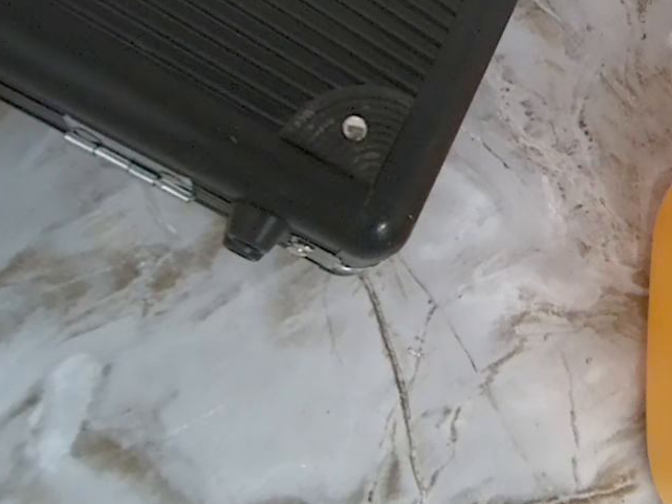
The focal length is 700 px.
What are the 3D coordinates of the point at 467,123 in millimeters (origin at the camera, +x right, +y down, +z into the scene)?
(48, -43, 250)

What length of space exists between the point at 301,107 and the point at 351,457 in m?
0.111

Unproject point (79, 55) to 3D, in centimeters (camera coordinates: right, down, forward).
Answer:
(-5.4, -4.2, 18.0)

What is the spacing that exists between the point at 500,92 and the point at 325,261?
3.57 inches

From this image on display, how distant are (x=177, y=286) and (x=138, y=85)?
7.2 centimetres

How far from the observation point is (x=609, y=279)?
0.252m

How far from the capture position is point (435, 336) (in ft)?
0.795

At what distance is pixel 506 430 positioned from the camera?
24.2 centimetres

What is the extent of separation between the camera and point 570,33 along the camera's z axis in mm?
258

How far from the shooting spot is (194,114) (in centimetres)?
18.0

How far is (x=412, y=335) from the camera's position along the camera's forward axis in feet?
0.794

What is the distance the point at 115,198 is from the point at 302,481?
9.7cm

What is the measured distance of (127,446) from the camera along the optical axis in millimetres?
231

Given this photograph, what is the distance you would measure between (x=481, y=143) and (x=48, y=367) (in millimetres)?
145

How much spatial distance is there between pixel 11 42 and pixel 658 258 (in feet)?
0.661

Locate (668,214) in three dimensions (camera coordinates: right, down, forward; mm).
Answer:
(121, -12, 239)

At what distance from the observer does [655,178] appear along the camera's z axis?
0.257 metres

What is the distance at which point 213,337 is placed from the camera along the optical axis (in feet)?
0.774
